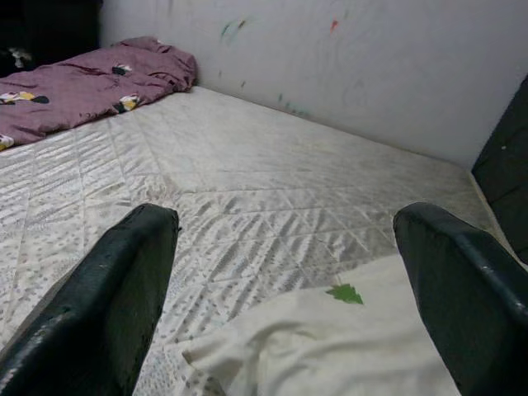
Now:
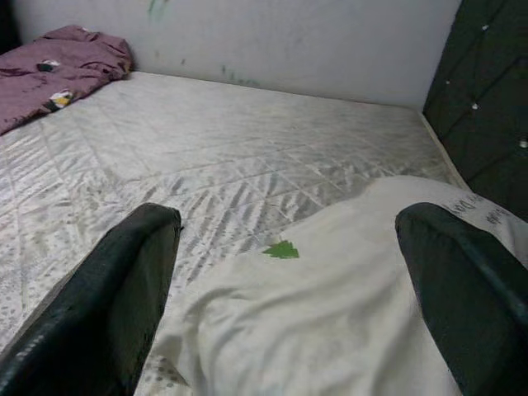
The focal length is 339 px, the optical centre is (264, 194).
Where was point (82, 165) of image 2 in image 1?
[143, 169]
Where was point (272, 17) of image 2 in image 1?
[337, 58]
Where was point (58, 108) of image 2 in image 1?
[125, 110]
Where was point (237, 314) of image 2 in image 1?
[301, 351]
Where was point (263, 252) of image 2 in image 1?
[326, 291]
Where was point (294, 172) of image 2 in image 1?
[341, 211]
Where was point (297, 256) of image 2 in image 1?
[361, 302]
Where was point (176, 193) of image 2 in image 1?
[229, 212]
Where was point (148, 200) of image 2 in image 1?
[203, 214]
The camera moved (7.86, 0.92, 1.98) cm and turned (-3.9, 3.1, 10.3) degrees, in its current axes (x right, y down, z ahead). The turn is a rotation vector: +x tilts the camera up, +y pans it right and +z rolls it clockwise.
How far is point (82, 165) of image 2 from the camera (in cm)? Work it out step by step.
Match in image 1: (143, 169)
Lens distortion: small
With the camera's turn undone = (143, 169) rotated by (3.9, -3.1, -10.3) degrees = (117, 169)
Shift in x = 117 - 82 = 35 px
Pixels from centre = 117 - 264 = -147 px
Depth = (focal length * move right - pixels from centre * move ahead) / shift = (339 * 7.86 - (-147) * 1.98) / 35 = (2664.54 - (-291.06)) / 35 = 2955.6 / 35 = 84.4 cm
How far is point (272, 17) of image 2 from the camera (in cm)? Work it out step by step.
Match in image 1: (337, 58)
Lens distortion: small
With the camera's turn undone = (337, 58) rotated by (3.9, -3.1, -10.3) degrees = (292, 22)
Shift in x = 292 - 272 = 20 px
Pixels from centre = 292 - 264 = 28 px
Depth = (focal length * move right - pixels from centre * move ahead) / shift = (339 * 7.86 - 28 * 1.98) / 20 = (2664.54 - 55.44) / 20 = 2609.1 / 20 = 130.5 cm
